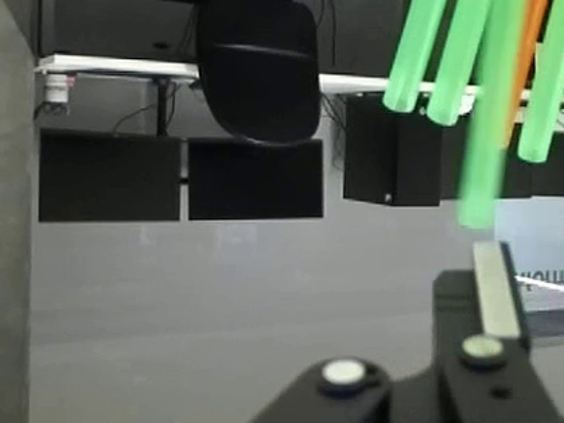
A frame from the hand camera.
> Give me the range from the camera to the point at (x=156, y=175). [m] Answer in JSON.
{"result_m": 3.48}
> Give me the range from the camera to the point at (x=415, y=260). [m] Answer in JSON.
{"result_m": 4.20}
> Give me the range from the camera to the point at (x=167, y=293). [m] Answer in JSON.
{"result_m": 3.77}
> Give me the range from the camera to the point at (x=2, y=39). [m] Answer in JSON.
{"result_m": 3.02}
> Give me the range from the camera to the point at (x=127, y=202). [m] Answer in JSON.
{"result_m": 3.45}
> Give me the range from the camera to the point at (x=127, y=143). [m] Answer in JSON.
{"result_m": 3.42}
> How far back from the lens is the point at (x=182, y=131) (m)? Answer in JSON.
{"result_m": 3.59}
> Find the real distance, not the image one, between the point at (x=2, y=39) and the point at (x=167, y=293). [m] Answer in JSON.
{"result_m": 1.21}
